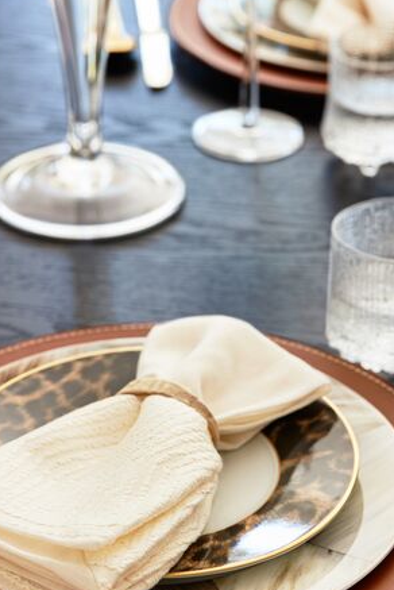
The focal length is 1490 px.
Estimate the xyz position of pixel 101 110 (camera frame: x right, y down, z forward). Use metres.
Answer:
(-0.09, -0.18, 1.43)

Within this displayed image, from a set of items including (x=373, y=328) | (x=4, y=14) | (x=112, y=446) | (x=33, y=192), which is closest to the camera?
(x=112, y=446)

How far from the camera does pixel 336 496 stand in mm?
862

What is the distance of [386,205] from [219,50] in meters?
0.43

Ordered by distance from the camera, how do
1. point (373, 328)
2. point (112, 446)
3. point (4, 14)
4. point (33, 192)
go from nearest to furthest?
point (112, 446)
point (373, 328)
point (33, 192)
point (4, 14)

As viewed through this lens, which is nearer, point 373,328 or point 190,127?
point 373,328

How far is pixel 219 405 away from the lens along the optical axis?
0.91 m

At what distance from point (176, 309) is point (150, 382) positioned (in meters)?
0.22

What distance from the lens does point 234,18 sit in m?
1.51

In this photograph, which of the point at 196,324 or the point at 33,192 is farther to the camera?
the point at 33,192

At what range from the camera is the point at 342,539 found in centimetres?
84

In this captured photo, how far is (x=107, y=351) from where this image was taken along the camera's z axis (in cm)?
101

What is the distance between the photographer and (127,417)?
89 cm

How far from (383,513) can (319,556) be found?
6cm

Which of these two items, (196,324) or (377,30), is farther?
(377,30)

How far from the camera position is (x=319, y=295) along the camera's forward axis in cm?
114

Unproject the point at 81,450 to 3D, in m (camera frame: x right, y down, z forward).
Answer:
(-0.07, 0.09, 0.87)

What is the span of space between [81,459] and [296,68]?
68cm

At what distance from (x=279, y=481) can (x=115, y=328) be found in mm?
218

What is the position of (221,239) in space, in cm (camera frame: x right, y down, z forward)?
(2, -5, 122)

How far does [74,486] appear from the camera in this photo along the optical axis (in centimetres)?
84

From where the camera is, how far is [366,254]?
3.37ft

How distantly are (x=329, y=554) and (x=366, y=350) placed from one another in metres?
0.25
